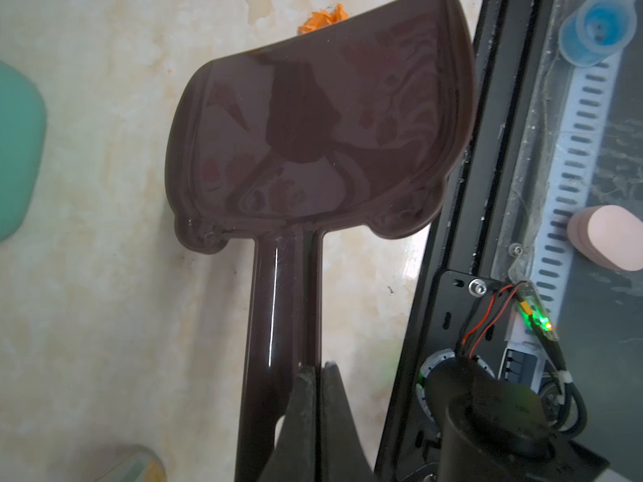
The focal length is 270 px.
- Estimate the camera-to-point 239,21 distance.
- Close to 268 millimetres.
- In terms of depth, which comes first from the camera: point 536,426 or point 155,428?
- point 536,426
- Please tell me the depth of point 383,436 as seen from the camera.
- That's 283 millimetres.
